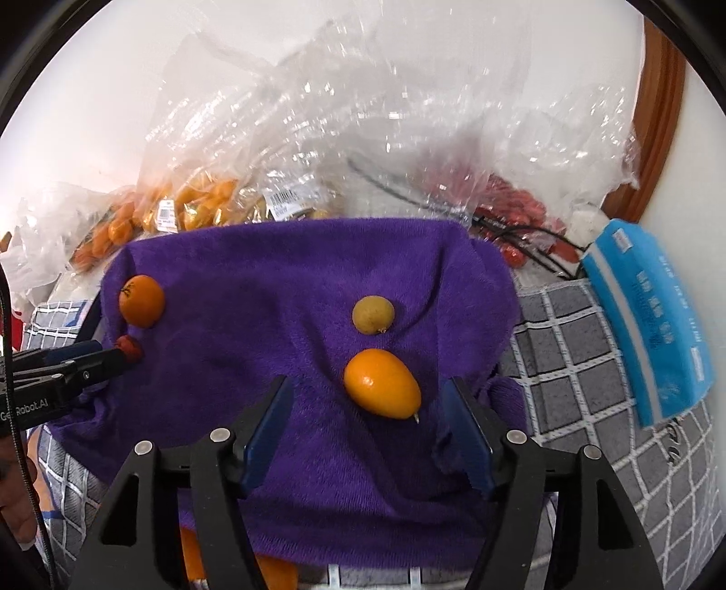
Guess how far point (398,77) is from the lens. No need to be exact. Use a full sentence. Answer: From where the picture was taken, point (398,77) is about 13 centimetres away.
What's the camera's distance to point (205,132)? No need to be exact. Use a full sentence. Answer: Point (205,132) is at a depth of 21 centimetres.
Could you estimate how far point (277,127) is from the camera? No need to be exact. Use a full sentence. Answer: The picture puts point (277,127) at a depth of 20 centimetres.
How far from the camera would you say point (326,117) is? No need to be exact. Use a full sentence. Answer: The camera sees point (326,117) at a depth of 17 centimetres.
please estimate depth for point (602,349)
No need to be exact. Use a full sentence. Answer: By my estimate, point (602,349) is 15 centimetres from the camera.
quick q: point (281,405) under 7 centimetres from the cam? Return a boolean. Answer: false
